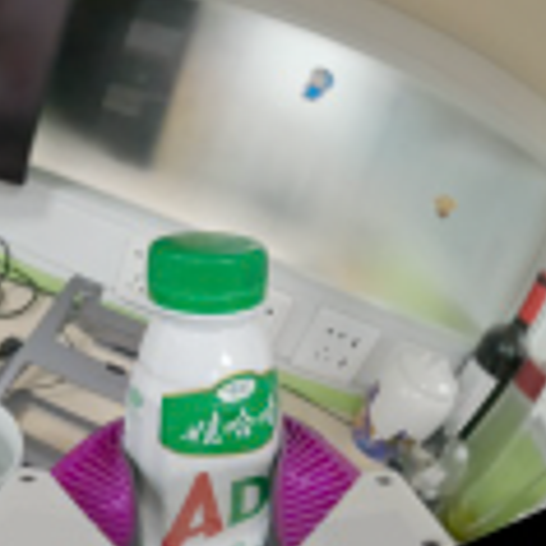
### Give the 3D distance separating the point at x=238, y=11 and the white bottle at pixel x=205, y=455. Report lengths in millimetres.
437

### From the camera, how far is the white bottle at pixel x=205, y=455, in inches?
3.9

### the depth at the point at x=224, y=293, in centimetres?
9.8

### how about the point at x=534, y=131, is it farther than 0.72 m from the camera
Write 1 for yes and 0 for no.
0

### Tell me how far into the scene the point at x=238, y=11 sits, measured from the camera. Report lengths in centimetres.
37.9

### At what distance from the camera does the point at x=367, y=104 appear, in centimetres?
41.6

